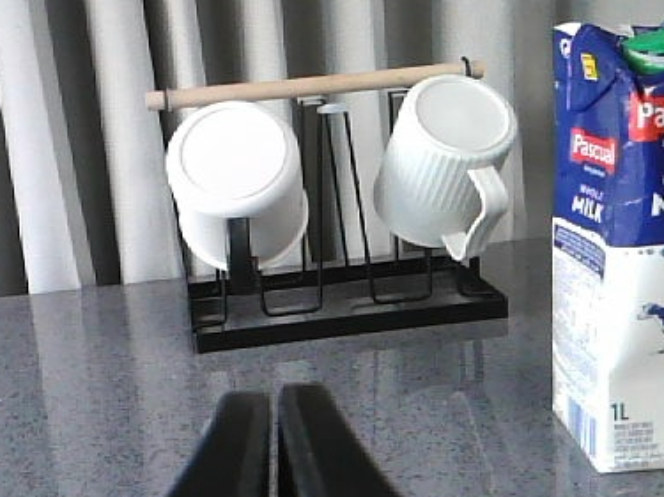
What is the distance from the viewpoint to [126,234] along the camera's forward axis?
0.776 meters

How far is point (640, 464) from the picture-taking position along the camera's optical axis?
0.410m

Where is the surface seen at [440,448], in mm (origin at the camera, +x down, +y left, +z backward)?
(101, -54, -444)

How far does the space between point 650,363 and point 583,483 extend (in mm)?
63

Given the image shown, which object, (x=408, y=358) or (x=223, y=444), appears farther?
(x=408, y=358)

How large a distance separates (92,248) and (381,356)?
340mm

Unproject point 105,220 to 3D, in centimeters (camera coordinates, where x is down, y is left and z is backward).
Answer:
(-2.6, 20.9, -79.2)

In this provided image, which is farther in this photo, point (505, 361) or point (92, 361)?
point (92, 361)

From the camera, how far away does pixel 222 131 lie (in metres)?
0.554

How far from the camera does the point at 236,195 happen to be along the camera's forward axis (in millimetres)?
533

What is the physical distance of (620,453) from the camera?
1.339 feet

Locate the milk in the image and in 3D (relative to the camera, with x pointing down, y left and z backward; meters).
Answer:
(656, 252), at (0.001, -0.136, -0.375)

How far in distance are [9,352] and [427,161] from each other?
32.8 cm

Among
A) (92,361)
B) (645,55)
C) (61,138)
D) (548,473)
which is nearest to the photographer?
(645,55)

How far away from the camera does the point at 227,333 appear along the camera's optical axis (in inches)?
23.26

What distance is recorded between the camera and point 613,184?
1.259 ft

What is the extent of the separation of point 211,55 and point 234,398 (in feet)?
2.264

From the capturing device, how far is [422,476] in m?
0.418
